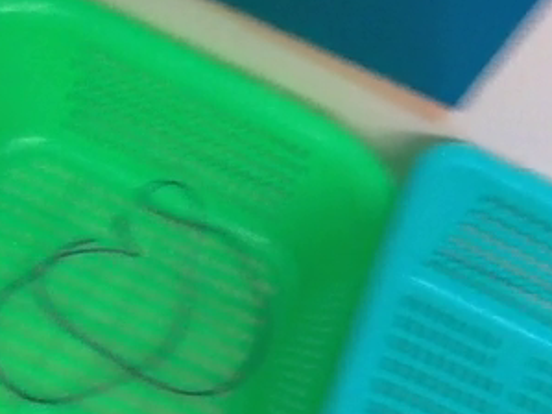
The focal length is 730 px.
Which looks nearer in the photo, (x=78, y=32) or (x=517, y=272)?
(x=78, y=32)

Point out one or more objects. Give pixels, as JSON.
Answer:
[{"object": "black cable", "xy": [126, 365]}]

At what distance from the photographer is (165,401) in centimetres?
40.4

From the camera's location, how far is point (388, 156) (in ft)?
1.420

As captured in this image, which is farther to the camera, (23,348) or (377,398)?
(377,398)

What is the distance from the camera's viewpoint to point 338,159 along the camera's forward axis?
0.401 m

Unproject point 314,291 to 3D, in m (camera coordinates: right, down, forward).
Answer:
(0.023, 0.049, 0.424)

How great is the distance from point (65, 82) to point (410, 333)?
0.250 metres

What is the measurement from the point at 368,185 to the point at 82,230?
168mm

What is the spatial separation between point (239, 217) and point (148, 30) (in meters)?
0.122

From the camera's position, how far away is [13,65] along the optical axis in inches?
15.98

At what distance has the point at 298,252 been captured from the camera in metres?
0.450

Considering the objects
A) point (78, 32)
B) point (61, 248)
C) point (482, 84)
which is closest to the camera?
point (482, 84)

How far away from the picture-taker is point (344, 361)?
1.082 ft

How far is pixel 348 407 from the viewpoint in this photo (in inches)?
12.49

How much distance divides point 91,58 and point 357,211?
16.3cm

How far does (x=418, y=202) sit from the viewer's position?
1.235ft

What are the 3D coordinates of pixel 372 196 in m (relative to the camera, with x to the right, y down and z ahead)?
(0.053, -0.005, 0.395)
